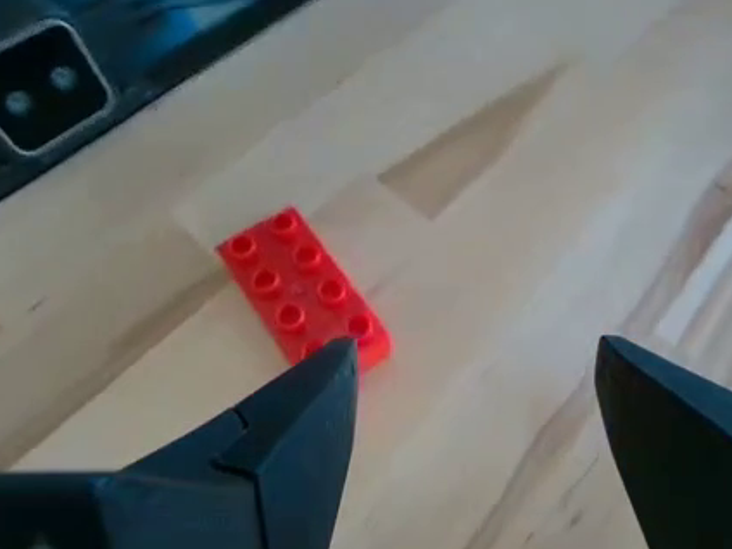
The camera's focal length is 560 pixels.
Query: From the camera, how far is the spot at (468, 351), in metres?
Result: 0.20
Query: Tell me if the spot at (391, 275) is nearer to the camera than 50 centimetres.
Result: yes
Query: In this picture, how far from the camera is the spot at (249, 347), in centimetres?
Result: 21
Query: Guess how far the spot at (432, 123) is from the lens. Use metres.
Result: 0.25
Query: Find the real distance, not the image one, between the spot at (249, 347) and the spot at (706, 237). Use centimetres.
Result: 19
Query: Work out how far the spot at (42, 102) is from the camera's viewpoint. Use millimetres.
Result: 223
